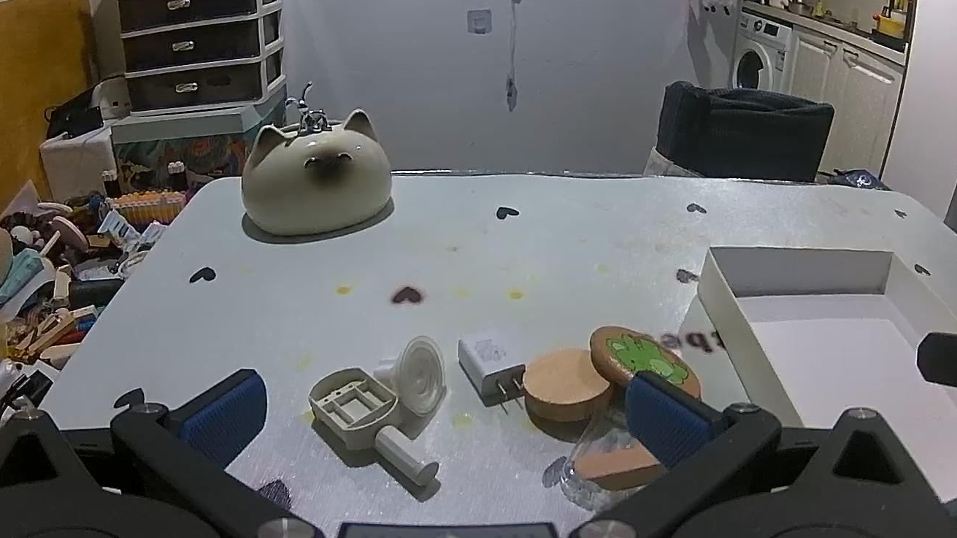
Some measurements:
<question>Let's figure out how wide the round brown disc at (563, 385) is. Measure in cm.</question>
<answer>5.6 cm, roughly.</answer>
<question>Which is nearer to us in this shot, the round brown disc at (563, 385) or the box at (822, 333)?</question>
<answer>The round brown disc is nearer.</answer>
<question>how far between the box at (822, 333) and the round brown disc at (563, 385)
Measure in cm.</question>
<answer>About 29.0 cm apart.</answer>
